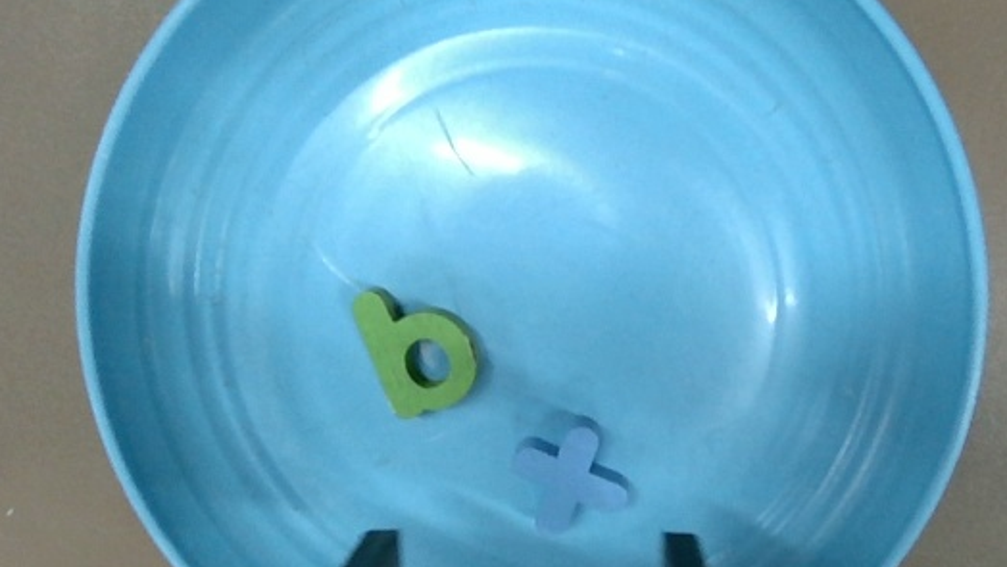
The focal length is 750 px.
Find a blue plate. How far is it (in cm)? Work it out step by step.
Position in the image: (554, 95)
Edge pixels: (121, 479), (936, 93)
Size in pixels = √((936 − 121)² + (479 − 93)²) = 902 px
True size ≈ 19.6 cm
Depth = focal length × true size ÷ size in pixels = 750 × 19.6 ÷ 902 = 16.3 cm
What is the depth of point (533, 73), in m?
0.171
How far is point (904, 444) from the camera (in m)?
0.171
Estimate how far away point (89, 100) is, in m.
0.180
